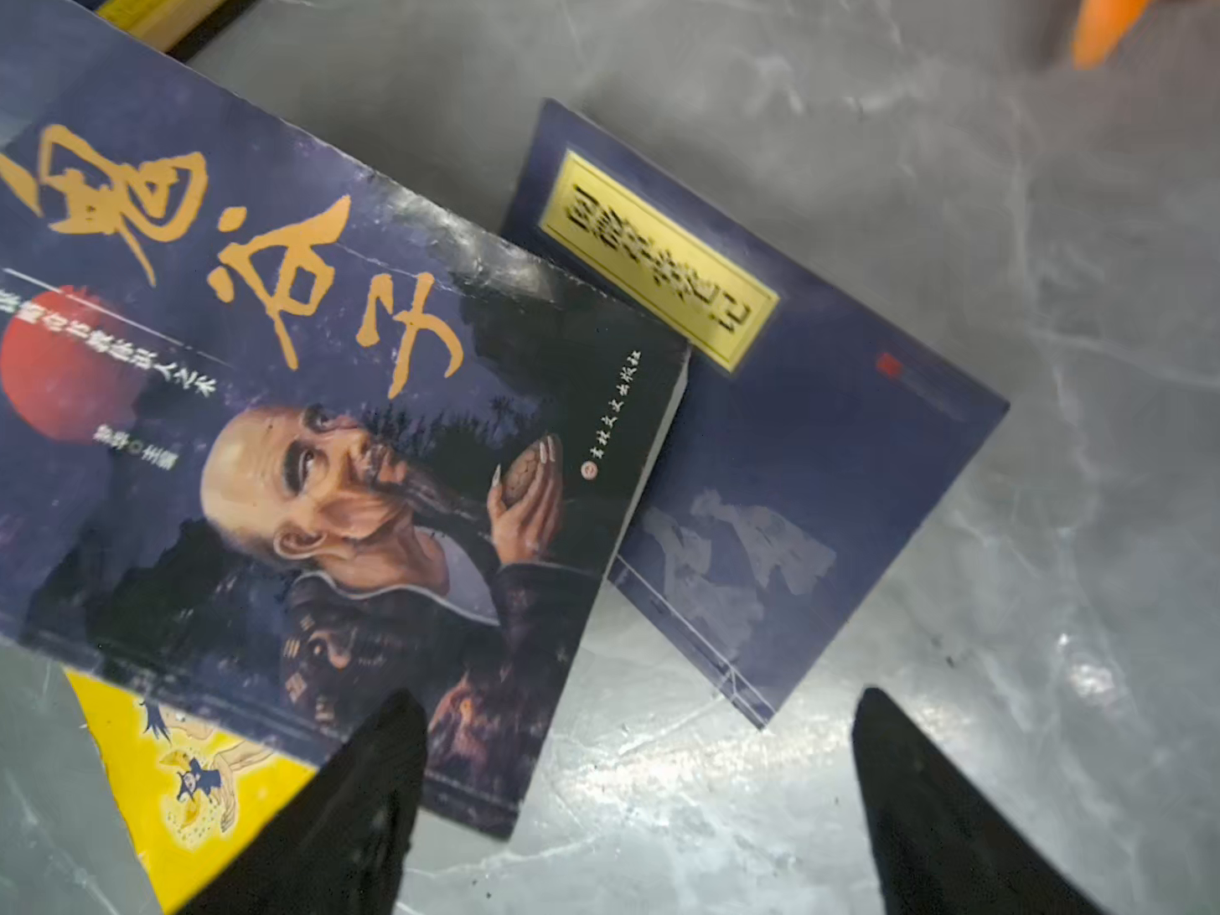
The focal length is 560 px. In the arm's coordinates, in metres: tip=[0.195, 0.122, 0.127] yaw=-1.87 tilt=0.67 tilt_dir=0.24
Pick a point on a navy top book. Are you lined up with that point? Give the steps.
Navy top book: pixel (256, 396)
Where the gripper would land if it went straight down: (745, 579)
Gap right in the picture ≈ -0.116 m
Gap up in the picture ≈ 0.057 m
Picture right, in the arm's axes = (cos(yaw), sin(yaw)) = (cos(-1.87), sin(-1.87)) = (-0.295, -0.956)
Picture up, in the arm's axes = (-sin(yaw), cos(yaw)) = (0.956, -0.295)
Move = gap right · picture right + gap up · picture up = -0.116 · (-0.295, -0.956) + 0.057 · (0.956, -0.295) = (0.089, 0.094) m
New position = tip + move = (0.195, 0.122) + (0.089, 0.094) = (0.284, 0.216) m
Length of the move = √(0.089² + 0.094²) = 0.129 m
Lined up (within 0.02 m)? 0.129 ≥ 0.02, so no
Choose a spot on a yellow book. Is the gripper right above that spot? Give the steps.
Yellow book: pixel (200, 783)
Where the gripper would land if it went straight down: (745, 579)
Gap right in the picture ≈ -0.259 m
Gap up in the picture ≈ -0.104 m
Picture right, in the arm's axes = (cos(yaw), sin(yaw)) = (cos(-1.87), sin(-1.87)) = (-0.295, -0.956)
Picture up, in the arm's axes = (-sin(yaw), cos(yaw)) = (0.956, -0.295)
Move = gap right · picture right + gap up · picture up = -0.259 · (-0.295, -0.956) + (-0.104) · (0.956, -0.295) = (-0.023, 0.278) m
New position = tip + move = (0.195, 0.122) + (-0.023, 0.278) = (0.172, 0.400) m
Length of the move = √((-0.023)² + 0.278²) = 0.279 m
Lined up (within 0.02 m)? 0.279 ≥ 0.02, so no
